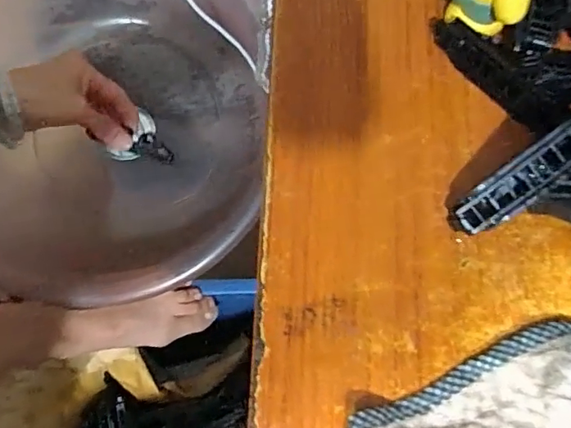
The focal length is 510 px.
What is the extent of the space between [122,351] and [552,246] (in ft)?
1.450

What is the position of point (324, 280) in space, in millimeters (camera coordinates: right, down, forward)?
(17, 30, 228)

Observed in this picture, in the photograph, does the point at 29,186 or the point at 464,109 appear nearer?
the point at 464,109

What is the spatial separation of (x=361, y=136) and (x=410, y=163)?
0.090ft

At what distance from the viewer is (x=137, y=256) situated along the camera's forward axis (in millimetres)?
533

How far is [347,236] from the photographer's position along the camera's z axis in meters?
0.235

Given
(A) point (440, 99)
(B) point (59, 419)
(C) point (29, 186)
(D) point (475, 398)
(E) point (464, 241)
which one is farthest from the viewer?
(C) point (29, 186)

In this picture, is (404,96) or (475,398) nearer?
(475,398)

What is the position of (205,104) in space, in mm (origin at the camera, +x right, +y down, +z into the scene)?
(-92, -126, 586)

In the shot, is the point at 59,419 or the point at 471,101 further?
the point at 59,419

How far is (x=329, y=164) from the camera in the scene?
0.245 m

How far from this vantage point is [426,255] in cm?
23.2

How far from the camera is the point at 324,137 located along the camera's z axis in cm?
25.0

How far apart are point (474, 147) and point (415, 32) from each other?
0.233 ft

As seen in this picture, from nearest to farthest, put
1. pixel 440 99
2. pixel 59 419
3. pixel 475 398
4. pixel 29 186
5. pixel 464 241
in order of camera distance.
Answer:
pixel 475 398
pixel 464 241
pixel 440 99
pixel 59 419
pixel 29 186

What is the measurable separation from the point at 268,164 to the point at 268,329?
0.078 meters

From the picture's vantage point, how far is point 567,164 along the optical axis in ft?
0.716

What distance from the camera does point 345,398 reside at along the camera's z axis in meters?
0.212

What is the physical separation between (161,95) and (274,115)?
376 millimetres

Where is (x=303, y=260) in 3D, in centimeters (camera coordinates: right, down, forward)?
(0.8, 2.1, 23.1)

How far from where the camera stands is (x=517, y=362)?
0.211m

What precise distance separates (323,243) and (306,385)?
6.2 cm

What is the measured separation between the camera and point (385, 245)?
9.22 inches
